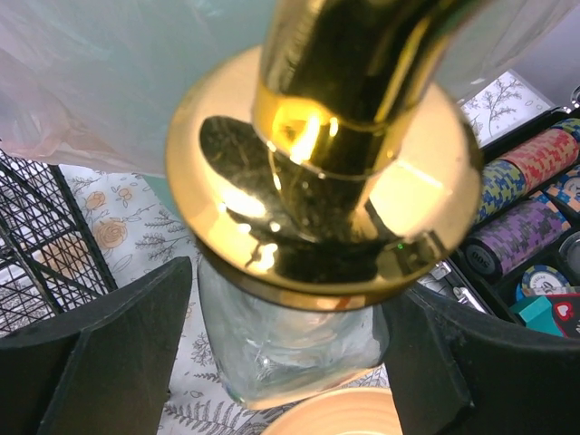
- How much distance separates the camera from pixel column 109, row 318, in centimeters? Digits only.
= 8.1
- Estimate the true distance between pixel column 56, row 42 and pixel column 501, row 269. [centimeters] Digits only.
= 29.2
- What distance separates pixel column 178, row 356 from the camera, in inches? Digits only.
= 10.6
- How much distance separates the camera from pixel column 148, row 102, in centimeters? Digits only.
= 10.2
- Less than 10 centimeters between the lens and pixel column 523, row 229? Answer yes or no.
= No
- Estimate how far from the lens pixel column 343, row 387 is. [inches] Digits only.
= 9.4
